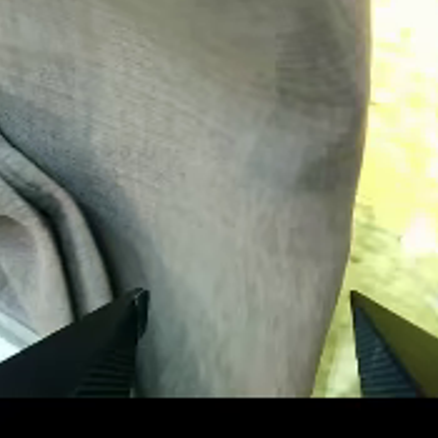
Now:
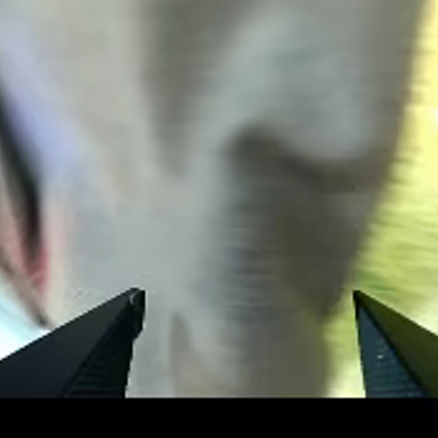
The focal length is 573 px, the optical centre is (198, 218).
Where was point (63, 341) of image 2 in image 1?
on the gripper
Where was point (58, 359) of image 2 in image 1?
on the gripper
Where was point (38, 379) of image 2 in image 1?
on the gripper
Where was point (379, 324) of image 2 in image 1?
on the gripper
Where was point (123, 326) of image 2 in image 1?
on the gripper
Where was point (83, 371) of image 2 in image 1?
on the gripper
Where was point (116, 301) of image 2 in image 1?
on the gripper
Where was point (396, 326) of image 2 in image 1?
on the gripper
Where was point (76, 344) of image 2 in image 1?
on the gripper
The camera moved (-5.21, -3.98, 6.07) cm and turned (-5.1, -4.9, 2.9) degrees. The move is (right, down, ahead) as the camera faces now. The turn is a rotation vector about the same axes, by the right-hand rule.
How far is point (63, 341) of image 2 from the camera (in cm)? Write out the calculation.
Same point in image 1: it moves with the camera, so can't triangulate
Depth ~ 12.7 cm
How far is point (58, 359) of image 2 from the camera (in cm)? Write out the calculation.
Same point in image 1: it moves with the camera, so can't triangulate
Depth ~ 11.8 cm
